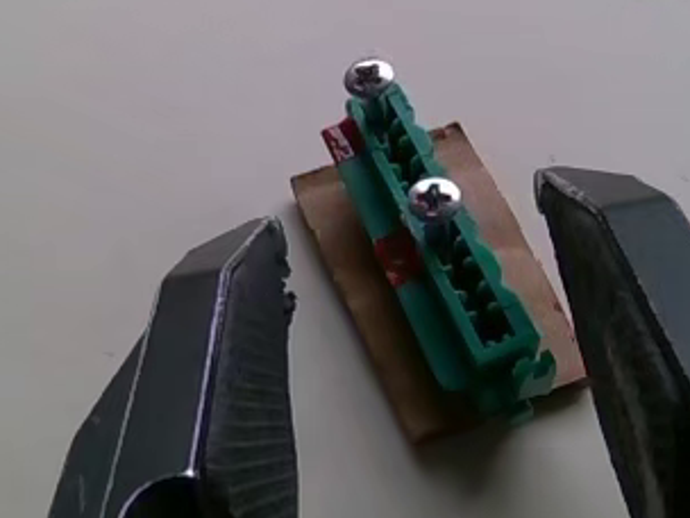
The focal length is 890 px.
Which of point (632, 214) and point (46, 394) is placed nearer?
point (632, 214)

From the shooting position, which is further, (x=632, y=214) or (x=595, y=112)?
(x=595, y=112)

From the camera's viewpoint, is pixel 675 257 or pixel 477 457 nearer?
pixel 675 257

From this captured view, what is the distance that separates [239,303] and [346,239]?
0.133 feet

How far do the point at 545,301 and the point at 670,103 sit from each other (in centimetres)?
4.0

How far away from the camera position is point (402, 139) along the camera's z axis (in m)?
0.11

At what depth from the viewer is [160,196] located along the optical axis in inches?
4.85

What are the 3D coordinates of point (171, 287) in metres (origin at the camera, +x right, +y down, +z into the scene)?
(-0.015, 0.002, 0.079)

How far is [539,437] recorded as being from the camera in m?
0.11

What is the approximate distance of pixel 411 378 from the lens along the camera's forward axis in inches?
4.29

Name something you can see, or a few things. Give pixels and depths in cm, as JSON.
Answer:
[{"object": "green terminal block", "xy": [439, 264], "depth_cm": 10.0}]

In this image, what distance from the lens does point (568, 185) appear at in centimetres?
9.3

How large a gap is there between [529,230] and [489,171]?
0.43 inches

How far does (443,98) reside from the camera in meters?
0.13

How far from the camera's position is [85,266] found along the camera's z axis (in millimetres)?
117

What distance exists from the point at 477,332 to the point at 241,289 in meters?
0.03

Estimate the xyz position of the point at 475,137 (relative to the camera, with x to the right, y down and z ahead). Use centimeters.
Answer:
(1.9, -1.8, 12.8)

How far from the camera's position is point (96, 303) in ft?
0.38
